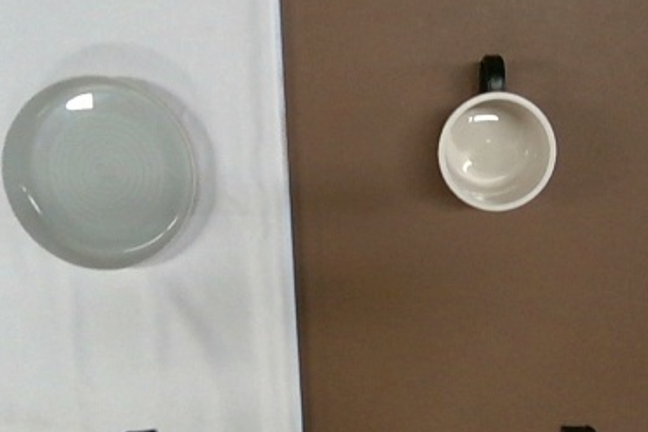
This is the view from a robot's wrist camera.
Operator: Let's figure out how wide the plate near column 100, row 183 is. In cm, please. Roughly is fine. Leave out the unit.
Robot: 18
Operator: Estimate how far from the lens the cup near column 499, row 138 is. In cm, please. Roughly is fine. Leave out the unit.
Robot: 62
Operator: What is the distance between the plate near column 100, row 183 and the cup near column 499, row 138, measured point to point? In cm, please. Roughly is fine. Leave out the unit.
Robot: 38
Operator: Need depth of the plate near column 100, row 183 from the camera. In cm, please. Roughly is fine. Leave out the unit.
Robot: 64
